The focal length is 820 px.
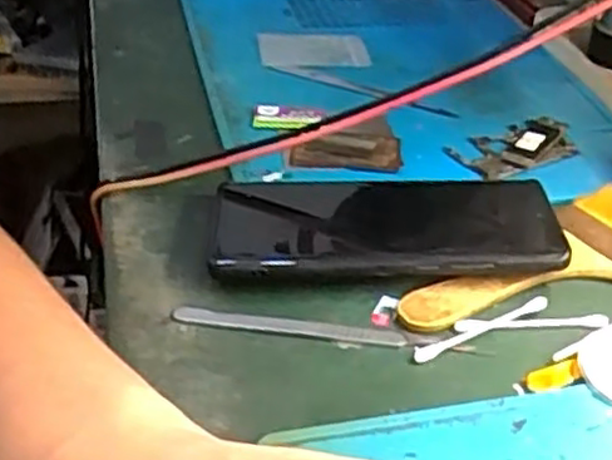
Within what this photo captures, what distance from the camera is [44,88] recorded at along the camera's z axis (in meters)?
1.021

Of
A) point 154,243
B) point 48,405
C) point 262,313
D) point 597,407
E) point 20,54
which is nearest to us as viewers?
point 48,405

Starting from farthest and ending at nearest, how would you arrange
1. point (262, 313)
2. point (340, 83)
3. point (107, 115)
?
point (340, 83)
point (107, 115)
point (262, 313)

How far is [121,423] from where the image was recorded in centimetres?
24.4

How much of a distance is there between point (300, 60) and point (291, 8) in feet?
0.373

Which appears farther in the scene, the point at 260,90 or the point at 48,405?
the point at 260,90

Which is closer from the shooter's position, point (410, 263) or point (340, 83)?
point (410, 263)

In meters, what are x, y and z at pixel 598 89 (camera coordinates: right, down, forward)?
(0.199, -0.097, 0.546)

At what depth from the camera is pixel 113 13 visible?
656 mm

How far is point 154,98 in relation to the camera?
1.716 ft

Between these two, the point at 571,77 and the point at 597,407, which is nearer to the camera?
the point at 597,407

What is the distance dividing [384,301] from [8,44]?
2.716 feet

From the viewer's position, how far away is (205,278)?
0.385 meters

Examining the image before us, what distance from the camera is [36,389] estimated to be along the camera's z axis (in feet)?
0.838

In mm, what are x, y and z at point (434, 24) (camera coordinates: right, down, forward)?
(101, -160, 647)

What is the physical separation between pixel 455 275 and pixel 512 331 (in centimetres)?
3.8

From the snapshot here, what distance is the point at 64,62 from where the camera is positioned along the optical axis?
101.2 centimetres

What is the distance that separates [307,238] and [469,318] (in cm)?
9.7

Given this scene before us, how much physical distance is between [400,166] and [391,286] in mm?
111

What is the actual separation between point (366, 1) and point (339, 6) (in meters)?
0.022

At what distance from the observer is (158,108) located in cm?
51.0

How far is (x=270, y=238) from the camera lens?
0.417 meters

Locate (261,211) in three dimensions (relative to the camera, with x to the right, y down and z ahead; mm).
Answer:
(-21, -9, 433)
